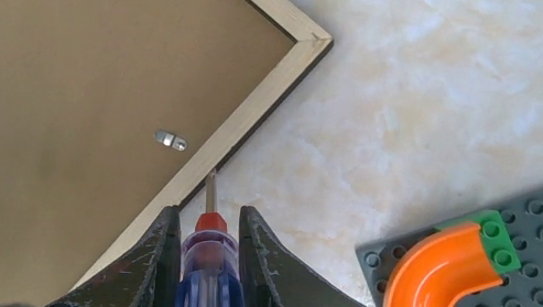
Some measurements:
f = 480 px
Q1. Which has the lower depth value, the screwdriver located at (208, 252) or point (198, 168)?
A) the screwdriver located at (208, 252)
B) point (198, 168)
A1. A

Q2. If you stretched a string from the screwdriver located at (208, 252) straight to point (489, 0), how long would it be?
A) 32.6in
B) 10.3in
C) 58.1in
D) 18.3in
A2. B

Q3. Need depth of point (445, 223) from the camera.
A) 3.2in
B) 1.7in
C) 6.0in
D) 11.5in
A3. D

Q4. Give me the range from the camera to point (250, 153).
A) 22.0in
B) 12.6in
C) 38.7in
A4. B

Q5. What depth does the camera see point (71, 175) at?
A) 12.9in
B) 5.9in
A5. A

Q6. camera to point (2, 78) distance pls
A) 9.3in
B) 13.5in
C) 6.4in
D) 19.5in
A6. B

Q7. What's the distance from my viewpoint to point (446, 117)?
A) 8.5in
B) 12.0in
C) 6.0in
D) 17.0in
A7. B

